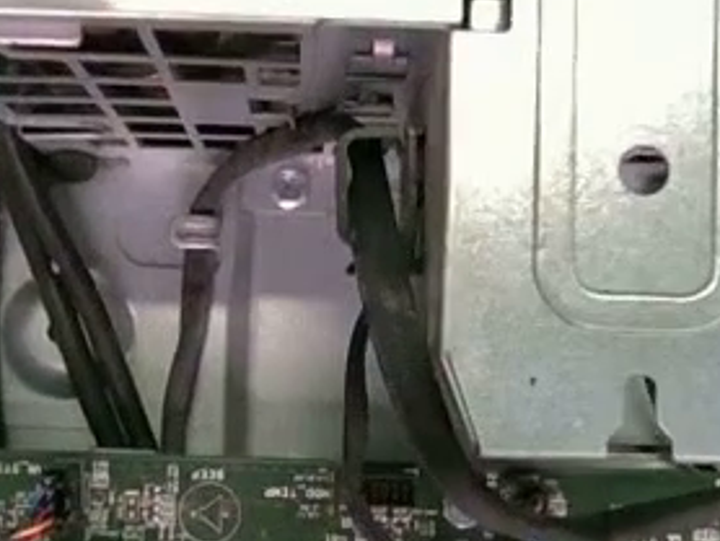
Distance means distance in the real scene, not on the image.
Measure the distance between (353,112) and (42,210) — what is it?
7.6cm

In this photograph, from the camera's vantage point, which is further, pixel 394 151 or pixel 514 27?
pixel 394 151

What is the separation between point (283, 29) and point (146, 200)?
3.81 inches

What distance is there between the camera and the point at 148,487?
0.20m

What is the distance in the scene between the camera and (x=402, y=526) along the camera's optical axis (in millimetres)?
204

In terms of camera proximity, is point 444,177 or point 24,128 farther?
point 24,128

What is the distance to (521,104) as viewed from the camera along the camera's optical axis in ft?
0.42

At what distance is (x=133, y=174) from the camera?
223 mm

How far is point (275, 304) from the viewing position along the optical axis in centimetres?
22.0

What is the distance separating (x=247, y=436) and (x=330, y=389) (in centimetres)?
2.0

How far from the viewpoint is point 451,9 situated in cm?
13.1

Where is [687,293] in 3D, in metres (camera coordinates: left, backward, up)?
(-0.040, -0.127, -0.003)

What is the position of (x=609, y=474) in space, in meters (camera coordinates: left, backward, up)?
(-0.050, -0.207, -0.041)

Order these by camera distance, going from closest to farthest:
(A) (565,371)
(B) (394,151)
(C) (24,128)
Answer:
(A) (565,371) < (B) (394,151) < (C) (24,128)

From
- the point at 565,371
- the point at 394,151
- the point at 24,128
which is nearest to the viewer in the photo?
the point at 565,371

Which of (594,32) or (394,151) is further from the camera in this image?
(394,151)

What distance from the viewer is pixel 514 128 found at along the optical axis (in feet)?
0.42

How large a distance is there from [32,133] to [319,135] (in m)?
0.06

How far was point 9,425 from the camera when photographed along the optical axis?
8.57 inches

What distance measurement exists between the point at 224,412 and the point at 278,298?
27 mm

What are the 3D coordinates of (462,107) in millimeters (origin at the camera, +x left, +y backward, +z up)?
(-12, -129, 20)

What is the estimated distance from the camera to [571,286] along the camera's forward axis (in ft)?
0.42

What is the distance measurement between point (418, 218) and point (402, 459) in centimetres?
8.1
